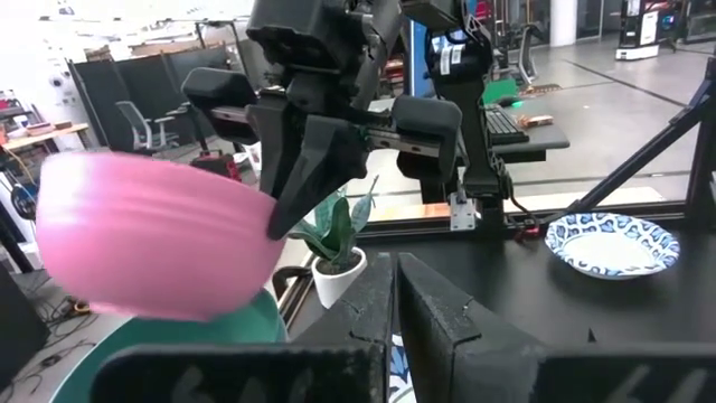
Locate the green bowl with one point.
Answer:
(224, 335)

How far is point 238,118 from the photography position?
25.0 cm

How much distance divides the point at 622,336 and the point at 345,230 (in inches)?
15.89

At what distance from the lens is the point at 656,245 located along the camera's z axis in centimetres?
57.9

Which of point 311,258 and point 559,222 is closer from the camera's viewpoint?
point 559,222

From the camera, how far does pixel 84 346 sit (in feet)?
6.818

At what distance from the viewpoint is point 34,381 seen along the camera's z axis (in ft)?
6.225

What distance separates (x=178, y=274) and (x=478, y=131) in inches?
20.88

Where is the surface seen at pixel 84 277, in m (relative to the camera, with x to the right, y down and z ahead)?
(-0.133, 0.035, 0.172)

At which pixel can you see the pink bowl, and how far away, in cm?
[147, 242], 17.0 cm

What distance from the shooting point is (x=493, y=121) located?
120.3 centimetres

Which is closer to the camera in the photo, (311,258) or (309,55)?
(309,55)

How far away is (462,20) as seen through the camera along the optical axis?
1.483 feet

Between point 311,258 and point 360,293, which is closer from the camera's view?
point 360,293

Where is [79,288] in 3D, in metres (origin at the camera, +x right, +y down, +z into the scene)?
(-0.139, 0.041, 0.177)

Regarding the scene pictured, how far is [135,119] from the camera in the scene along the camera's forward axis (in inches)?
186.13

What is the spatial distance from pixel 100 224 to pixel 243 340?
0.169 meters

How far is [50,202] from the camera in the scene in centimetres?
17.0

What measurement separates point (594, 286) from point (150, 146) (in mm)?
5401
